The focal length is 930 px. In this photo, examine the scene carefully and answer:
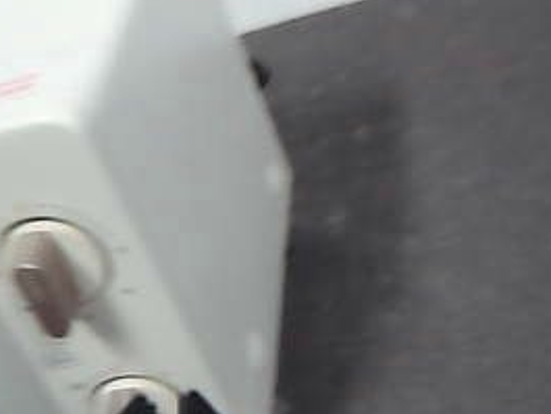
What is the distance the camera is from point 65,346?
1.051 ft

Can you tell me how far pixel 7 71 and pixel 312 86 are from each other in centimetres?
36.6

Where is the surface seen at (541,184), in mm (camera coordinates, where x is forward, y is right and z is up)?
(497, 134, 12)

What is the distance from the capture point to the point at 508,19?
633mm

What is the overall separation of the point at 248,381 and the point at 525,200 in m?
0.199

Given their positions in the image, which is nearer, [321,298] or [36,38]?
[36,38]

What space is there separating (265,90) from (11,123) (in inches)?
15.83

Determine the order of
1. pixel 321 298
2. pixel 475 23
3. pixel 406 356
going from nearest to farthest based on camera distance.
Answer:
pixel 406 356, pixel 321 298, pixel 475 23

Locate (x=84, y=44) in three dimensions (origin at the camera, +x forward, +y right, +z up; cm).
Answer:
(29.7, -6.1, 5.2)

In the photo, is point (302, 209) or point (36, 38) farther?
point (302, 209)

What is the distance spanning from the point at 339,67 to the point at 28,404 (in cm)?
37.7

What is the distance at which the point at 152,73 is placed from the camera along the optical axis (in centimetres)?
32.6

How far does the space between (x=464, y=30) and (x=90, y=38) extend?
39.2 cm

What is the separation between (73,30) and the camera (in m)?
0.309

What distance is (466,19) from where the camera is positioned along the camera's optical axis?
2.132 feet

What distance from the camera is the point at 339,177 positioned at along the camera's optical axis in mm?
552

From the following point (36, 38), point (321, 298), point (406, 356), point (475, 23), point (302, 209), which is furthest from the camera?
point (475, 23)

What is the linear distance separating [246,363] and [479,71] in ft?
1.001

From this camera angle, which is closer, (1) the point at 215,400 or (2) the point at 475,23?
(1) the point at 215,400

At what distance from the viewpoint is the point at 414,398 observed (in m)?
0.410

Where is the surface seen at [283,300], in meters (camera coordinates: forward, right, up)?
(0.484, 0.004, -0.048)

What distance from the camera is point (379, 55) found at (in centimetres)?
65.0

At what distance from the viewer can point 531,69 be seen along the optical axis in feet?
1.906
